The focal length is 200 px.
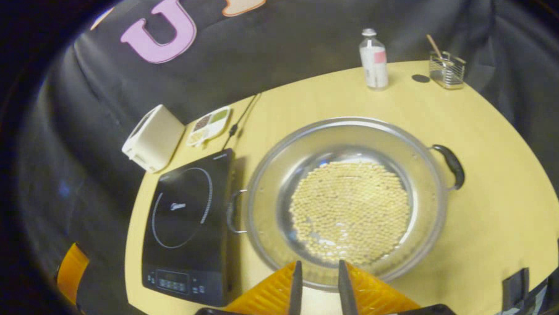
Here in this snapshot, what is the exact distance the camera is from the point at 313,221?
299mm

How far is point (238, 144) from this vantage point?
0.526 m

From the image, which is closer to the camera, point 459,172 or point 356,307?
point 356,307

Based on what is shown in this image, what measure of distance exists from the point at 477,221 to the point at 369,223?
182 mm

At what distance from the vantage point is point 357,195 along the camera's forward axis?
0.967 ft

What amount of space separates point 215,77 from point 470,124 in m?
0.754

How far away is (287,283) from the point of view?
0.099 meters

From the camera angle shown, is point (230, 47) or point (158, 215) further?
point (230, 47)

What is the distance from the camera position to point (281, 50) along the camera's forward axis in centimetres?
53.9

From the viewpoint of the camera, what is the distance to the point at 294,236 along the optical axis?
293 mm

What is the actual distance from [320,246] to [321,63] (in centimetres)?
59.3

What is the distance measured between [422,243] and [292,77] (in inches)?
24.98

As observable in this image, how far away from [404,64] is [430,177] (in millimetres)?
542

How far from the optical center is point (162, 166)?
610 millimetres

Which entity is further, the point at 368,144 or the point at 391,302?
the point at 368,144

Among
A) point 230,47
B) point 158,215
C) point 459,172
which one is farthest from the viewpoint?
point 230,47

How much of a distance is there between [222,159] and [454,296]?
50.6cm

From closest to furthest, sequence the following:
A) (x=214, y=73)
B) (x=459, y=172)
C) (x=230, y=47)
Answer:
(x=459, y=172)
(x=230, y=47)
(x=214, y=73)

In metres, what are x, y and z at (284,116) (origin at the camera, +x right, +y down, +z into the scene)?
(0.011, -0.127, 0.527)

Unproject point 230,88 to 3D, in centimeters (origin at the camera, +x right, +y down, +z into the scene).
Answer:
(-18.0, -28.0, 65.7)

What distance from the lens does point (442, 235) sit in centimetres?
19.0

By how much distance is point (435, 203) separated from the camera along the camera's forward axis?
0.616 feet

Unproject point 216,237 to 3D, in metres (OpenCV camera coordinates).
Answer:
(-0.112, 0.145, 0.298)
